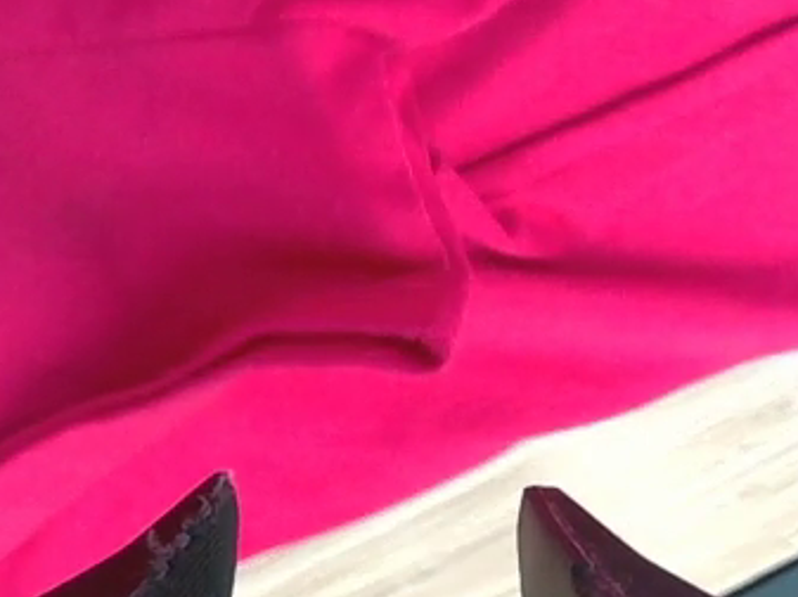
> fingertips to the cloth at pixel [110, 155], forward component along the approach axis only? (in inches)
Roughly 2.2 in.
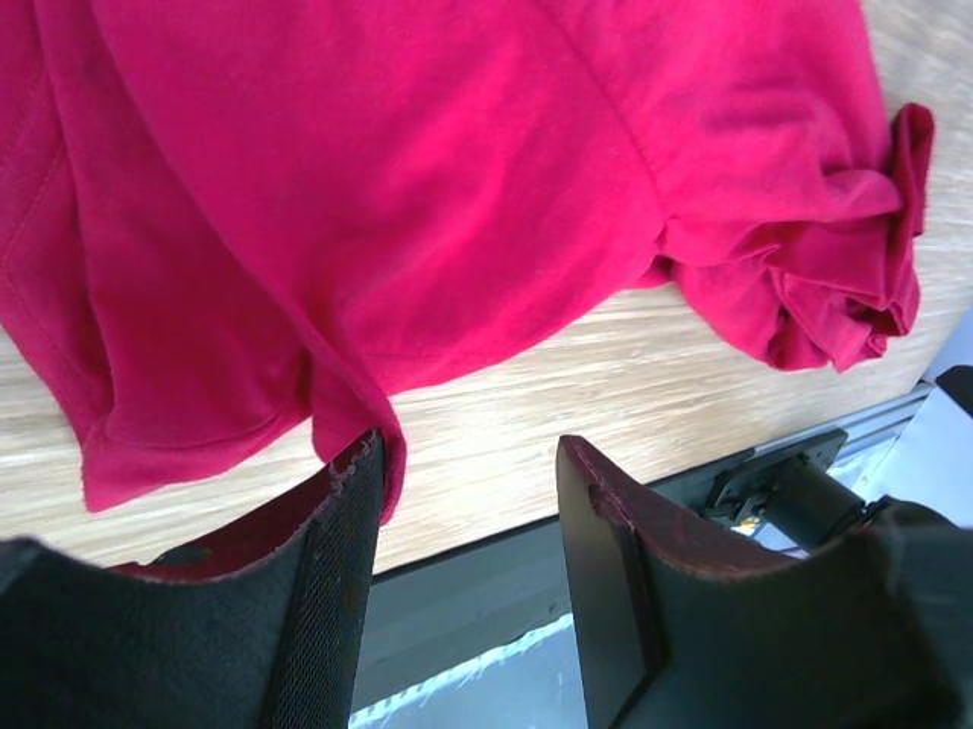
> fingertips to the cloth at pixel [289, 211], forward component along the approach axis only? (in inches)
Roughly 1.8 in.
